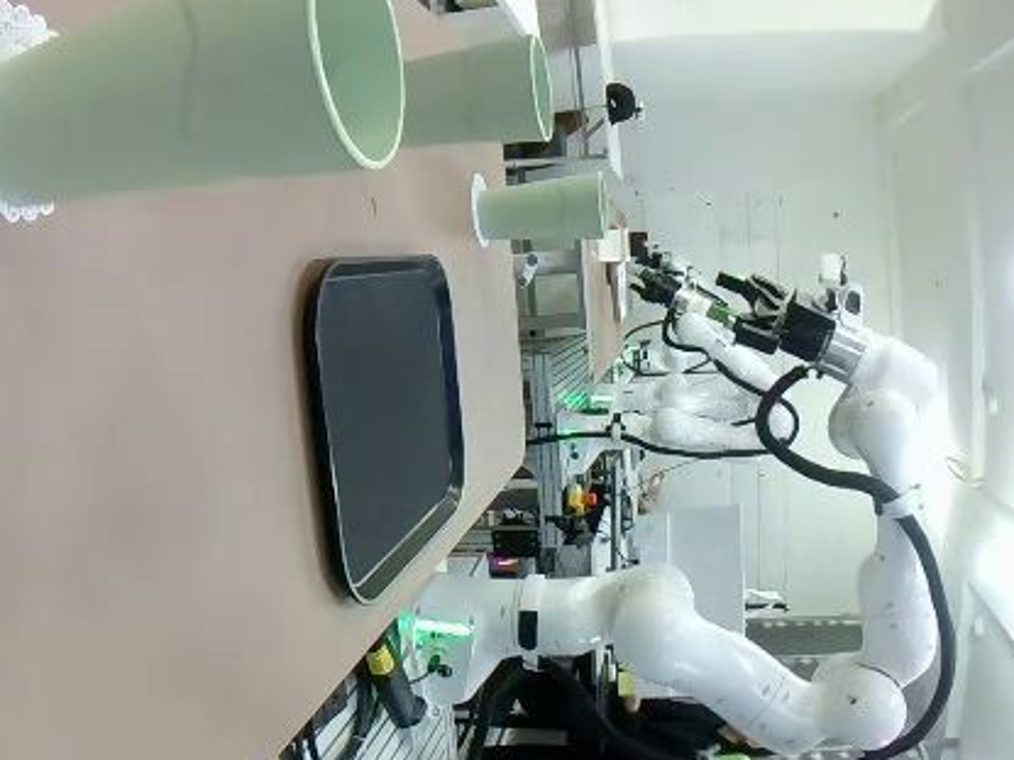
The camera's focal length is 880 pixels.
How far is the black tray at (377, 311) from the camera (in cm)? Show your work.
Real size ≈ 26.2 cm
Edge pixels: (373, 259), (399, 573)
Size in pixels = √((399 − 373)² + (573 − 259)²) = 315 px
Distance = focal length × real size ÷ size in pixels = 880 × 26.2 ÷ 315 = 73.2 cm
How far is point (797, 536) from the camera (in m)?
4.638
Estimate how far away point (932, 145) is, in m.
3.773
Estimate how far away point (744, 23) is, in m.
3.570
